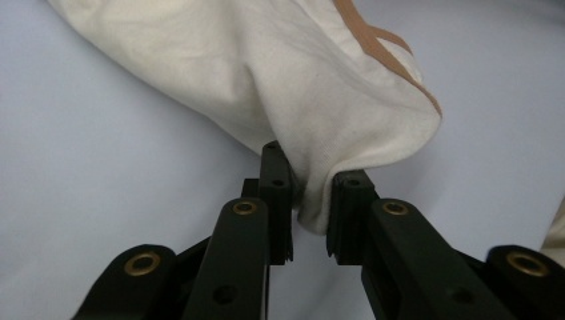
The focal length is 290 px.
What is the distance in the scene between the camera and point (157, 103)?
144mm

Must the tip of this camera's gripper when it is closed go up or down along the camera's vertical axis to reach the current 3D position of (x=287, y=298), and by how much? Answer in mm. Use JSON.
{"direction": "down", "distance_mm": 50}

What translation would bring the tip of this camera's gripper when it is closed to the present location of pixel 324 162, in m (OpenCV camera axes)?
(0.004, -0.001, -0.016)

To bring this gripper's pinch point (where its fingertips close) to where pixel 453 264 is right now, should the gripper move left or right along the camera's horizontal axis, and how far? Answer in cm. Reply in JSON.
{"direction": "right", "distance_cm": 2.3}

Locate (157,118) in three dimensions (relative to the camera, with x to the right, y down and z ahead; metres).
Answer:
(-0.061, -0.020, 0.140)

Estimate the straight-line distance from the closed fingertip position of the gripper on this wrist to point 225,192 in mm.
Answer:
39

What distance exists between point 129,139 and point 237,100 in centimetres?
6.1

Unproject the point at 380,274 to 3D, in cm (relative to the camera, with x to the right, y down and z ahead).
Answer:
(2.4, 2.8, 7.2)

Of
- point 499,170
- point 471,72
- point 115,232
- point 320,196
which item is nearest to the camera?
point 320,196

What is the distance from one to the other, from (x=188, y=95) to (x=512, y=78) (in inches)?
7.02

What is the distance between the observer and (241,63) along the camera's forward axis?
4.47 inches

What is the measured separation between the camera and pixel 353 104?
4.17 inches

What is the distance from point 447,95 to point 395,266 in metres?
0.13

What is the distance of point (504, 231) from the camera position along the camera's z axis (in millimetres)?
125

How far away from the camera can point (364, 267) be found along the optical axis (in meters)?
0.08

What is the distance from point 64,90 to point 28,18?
0.208 feet

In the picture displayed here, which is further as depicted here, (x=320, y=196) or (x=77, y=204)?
(x=77, y=204)

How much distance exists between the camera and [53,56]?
0.509 ft

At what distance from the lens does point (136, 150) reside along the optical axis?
0.13 meters

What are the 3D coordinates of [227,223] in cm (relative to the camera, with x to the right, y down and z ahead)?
(-1.3, 1.5, 6.8)

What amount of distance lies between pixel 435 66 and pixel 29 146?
0.21 m

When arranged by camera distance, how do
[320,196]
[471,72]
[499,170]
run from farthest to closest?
[471,72] > [499,170] > [320,196]

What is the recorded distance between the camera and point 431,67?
16.5cm

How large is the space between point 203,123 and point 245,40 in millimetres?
45

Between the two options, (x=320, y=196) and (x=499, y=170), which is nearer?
(x=320, y=196)

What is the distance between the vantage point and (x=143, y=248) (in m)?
0.06
